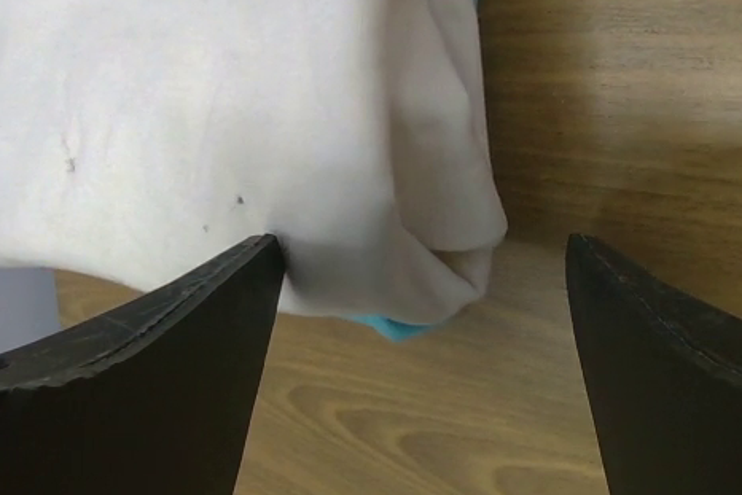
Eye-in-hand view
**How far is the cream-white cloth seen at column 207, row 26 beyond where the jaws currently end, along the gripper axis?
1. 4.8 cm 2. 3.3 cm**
1

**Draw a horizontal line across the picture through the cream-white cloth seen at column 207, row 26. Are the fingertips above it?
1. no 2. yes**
1

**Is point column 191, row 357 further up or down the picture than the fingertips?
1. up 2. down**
2

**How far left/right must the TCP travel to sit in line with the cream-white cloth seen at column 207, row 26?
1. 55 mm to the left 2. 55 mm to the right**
1

